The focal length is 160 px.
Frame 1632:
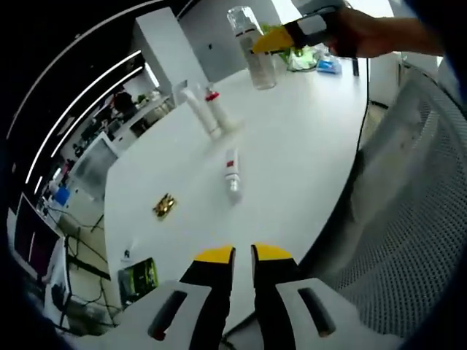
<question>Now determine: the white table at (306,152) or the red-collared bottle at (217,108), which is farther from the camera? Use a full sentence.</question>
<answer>Of the white table at (306,152) and the red-collared bottle at (217,108), the one with the larger depth is the red-collared bottle.</answer>
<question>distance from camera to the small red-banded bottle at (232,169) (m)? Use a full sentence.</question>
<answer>Measured from the camera, the small red-banded bottle at (232,169) is 0.306 metres away.</answer>
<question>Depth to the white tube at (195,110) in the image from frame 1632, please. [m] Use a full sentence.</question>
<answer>The white tube at (195,110) in the image from frame 1632 sits 0.384 metres from the camera.</answer>
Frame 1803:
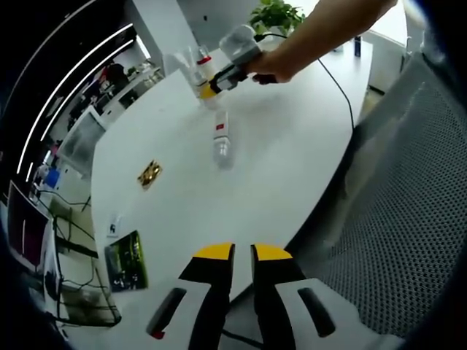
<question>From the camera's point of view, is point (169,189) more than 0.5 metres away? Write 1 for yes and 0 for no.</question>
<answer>0</answer>
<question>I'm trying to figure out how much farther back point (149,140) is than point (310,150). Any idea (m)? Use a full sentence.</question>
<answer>With point (310,150) set to zero depth, point (149,140) sits at 0.174 metres.</answer>
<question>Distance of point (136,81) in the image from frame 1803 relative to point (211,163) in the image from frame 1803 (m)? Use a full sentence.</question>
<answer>The segment joining point (211,163) in the image from frame 1803 and point (136,81) in the image from frame 1803 has a length of 2.686 metres.</answer>
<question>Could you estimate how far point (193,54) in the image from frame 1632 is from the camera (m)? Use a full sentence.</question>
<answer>The distance from the camera to point (193,54) in the image from frame 1632 is 2.172 metres.</answer>
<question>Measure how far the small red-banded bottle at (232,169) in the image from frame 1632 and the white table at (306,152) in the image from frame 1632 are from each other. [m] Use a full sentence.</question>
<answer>The real-world distance between the small red-banded bottle at (232,169) in the image from frame 1632 and the white table at (306,152) in the image from frame 1632 is approximately 0.162 metres.</answer>
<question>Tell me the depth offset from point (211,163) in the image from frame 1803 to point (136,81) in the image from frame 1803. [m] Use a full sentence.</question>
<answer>Relative to the camera, point (136,81) in the image from frame 1803 is deeper than point (211,163) in the image from frame 1803 by 1.541 metres.</answer>
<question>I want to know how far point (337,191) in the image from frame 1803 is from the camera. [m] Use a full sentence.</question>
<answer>Along the camera's viewing axis, point (337,191) in the image from frame 1803 is 0.189 metres out.</answer>
